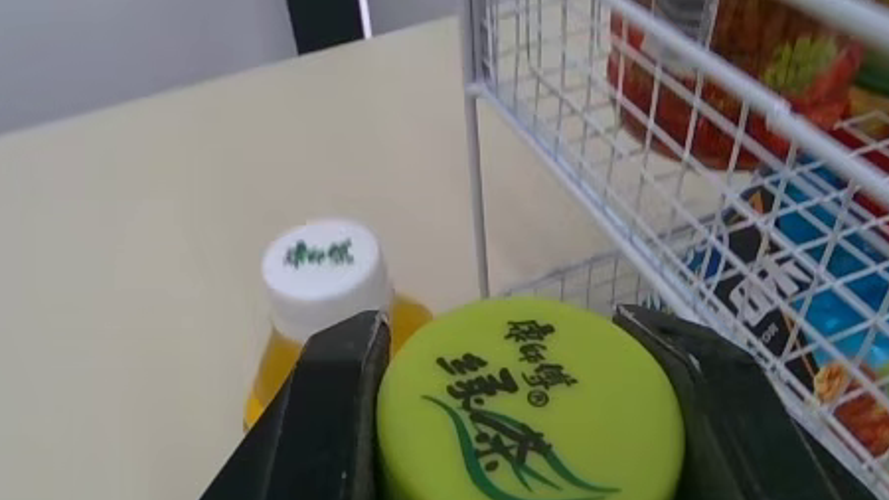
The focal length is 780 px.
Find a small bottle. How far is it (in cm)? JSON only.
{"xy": [532, 423], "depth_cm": 7.6}
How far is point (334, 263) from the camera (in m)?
0.18
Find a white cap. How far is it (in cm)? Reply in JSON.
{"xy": [324, 275], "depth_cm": 18.1}
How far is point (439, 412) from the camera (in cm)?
7.7
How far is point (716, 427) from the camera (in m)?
0.07
